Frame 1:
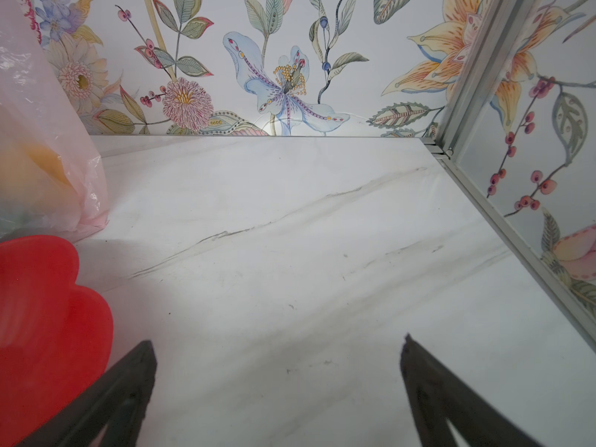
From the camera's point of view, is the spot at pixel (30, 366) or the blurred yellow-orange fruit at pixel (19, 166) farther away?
The blurred yellow-orange fruit at pixel (19, 166)
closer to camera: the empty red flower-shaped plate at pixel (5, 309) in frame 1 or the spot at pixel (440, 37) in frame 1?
The empty red flower-shaped plate at pixel (5, 309) in frame 1
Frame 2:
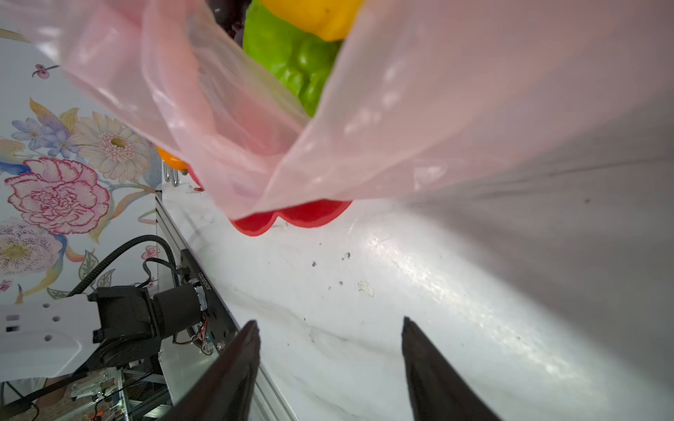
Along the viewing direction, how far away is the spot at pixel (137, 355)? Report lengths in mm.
About 308 mm
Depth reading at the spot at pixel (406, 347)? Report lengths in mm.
About 91 mm
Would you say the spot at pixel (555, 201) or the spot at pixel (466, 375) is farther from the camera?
The spot at pixel (466, 375)
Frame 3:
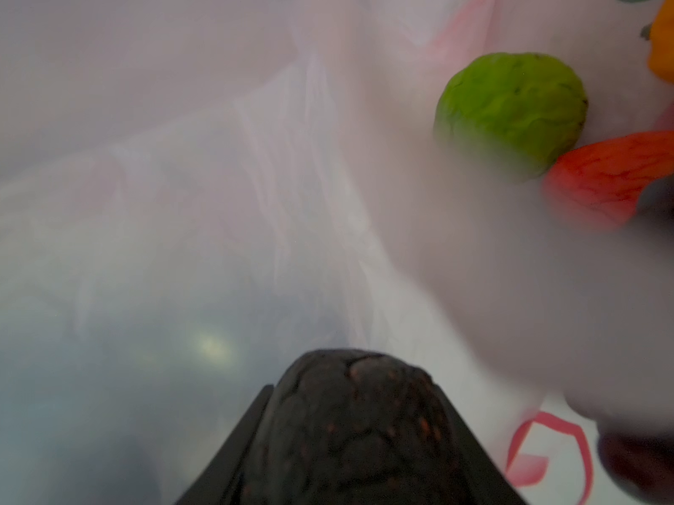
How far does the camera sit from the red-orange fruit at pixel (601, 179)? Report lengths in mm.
About 116 mm
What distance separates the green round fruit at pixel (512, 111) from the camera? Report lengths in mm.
About 121 mm
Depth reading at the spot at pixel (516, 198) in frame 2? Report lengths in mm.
About 104 mm
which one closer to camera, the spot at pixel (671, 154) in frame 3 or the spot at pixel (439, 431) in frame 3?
The spot at pixel (439, 431) in frame 3
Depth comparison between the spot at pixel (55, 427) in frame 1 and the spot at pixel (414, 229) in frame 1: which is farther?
The spot at pixel (414, 229) in frame 1
